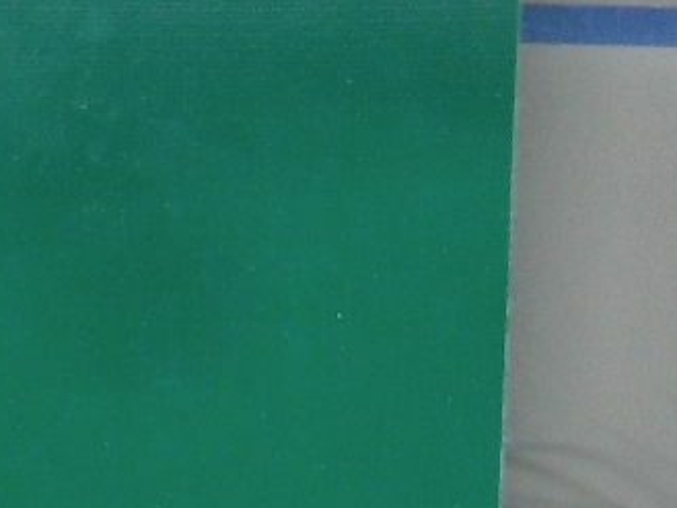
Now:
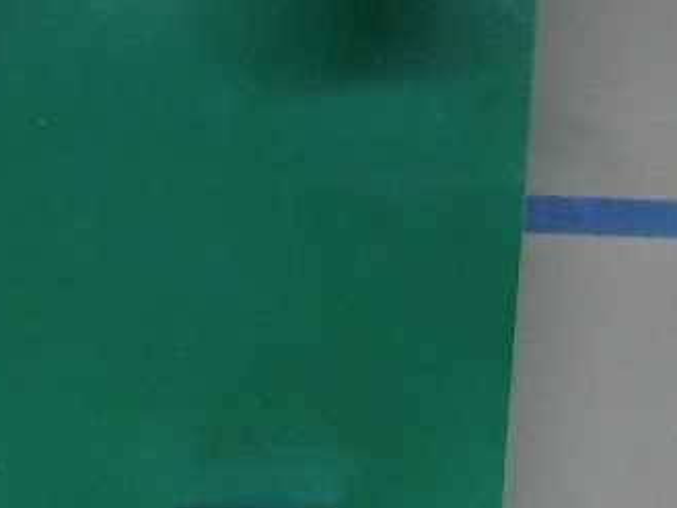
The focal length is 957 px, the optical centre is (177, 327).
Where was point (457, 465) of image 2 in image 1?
[459, 210]
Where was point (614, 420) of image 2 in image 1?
[623, 237]
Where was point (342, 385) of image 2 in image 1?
[339, 128]
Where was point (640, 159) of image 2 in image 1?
out of view
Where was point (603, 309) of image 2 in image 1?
[610, 122]
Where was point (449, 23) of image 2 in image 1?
out of view
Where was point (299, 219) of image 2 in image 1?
out of view
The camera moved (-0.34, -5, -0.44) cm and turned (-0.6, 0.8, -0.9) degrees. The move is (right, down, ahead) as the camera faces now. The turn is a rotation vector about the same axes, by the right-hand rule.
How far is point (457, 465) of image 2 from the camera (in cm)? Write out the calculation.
Match in image 1: (459, 210)
Lens distortion: small
Without the rotation = (459, 210) rotated by (0.6, -0.8, 0.9) degrees = (447, 205)
Disparity in y = 205 - 465 = -260 px
Pixels from centre = 205 - 327 = -122 px
Depth = (focal length × move down - pixels from centre × move ahead) / disparity = (957 × (-5) - (-122) × (-0.44)) / (-260) = (-4785 - 53.68) / (-260) = -4838.68 / (-260) = 18.6 cm
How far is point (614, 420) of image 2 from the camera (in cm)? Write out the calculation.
Match in image 1: (623, 237)
Lens distortion: small
Without the rotation = (623, 237) rotated by (0.6, -0.8, 0.9) degrees = (609, 234)
Disparity in y = 234 - 420 = -186 px
Pixels from centre = 234 - 327 = -93 px
Depth = (focal length × move down - pixels from centre × move ahead) / disparity = (957 × (-5) - (-93) × (-0.44)) / (-186) = (-4785 - 40.92) / (-186) = -4825.92 / (-186) = 25.9 cm
